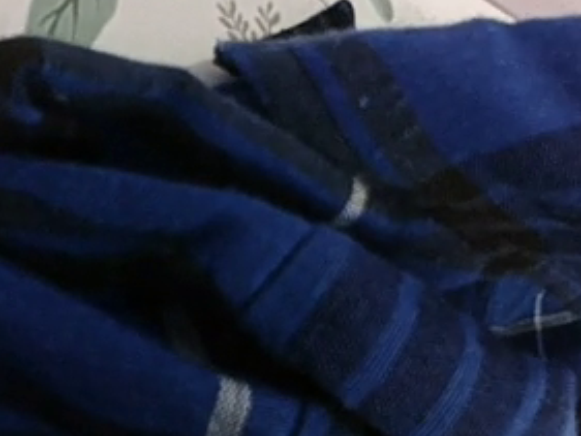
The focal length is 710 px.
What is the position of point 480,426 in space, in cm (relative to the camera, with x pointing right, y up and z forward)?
(2.4, -2.5, 8.2)

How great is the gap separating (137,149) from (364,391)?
0.129 feet

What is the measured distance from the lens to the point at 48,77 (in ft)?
0.26

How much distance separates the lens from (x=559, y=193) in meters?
0.08

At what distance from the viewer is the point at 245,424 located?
0.249 feet

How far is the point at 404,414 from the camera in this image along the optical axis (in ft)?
0.26

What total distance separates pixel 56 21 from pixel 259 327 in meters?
0.06

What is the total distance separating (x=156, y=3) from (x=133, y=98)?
51 mm

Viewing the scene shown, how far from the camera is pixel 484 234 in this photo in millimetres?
89

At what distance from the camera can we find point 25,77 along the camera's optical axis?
0.257ft

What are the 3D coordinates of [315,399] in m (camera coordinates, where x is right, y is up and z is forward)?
(0.003, -0.021, 0.080)

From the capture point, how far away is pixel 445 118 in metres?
0.09

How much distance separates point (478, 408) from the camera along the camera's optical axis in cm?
8.2

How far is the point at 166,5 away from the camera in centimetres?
12.6

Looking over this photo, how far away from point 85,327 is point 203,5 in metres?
0.08

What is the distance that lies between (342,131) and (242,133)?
1.3 centimetres

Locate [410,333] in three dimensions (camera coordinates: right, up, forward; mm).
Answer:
(14, -13, 81)
